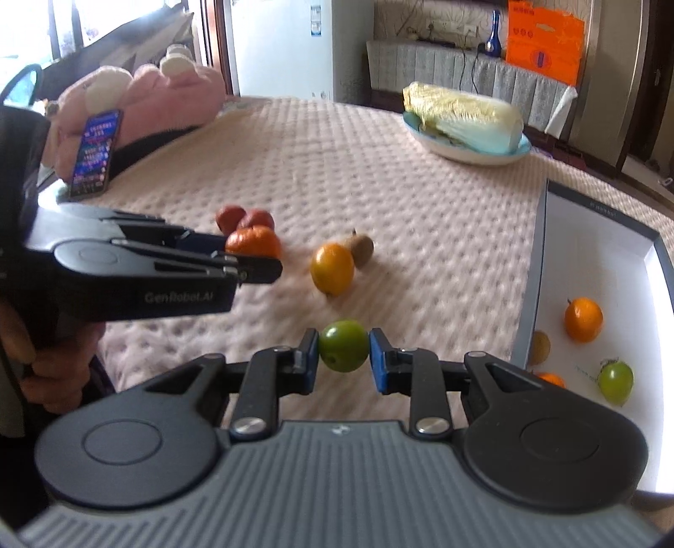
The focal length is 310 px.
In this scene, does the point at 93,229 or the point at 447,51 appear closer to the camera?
the point at 93,229

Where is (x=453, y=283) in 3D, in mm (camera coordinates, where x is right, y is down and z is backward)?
(88, 19, -239)

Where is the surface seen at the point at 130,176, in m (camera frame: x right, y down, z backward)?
(-0.329, -0.128, -0.393)

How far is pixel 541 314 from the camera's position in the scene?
0.682 ft

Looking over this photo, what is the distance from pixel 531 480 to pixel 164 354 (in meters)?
0.212

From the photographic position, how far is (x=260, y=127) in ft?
1.634

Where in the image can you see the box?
(531, 295)

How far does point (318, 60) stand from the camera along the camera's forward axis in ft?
5.206

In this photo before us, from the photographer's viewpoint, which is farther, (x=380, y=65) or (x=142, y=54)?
(x=380, y=65)

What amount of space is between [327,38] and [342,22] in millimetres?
161

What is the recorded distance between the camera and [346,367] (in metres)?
0.133

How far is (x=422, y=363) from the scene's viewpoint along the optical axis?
8.6 centimetres

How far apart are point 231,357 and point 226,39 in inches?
98.51

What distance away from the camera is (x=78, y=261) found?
90mm

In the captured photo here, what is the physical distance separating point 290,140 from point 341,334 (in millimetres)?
388

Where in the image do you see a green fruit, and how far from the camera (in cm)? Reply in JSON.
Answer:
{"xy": [343, 345], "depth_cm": 13.1}

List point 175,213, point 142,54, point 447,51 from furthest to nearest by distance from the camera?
point 447,51, point 142,54, point 175,213

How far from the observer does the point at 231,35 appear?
5.909 feet

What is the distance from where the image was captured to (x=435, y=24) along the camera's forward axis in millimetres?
1597
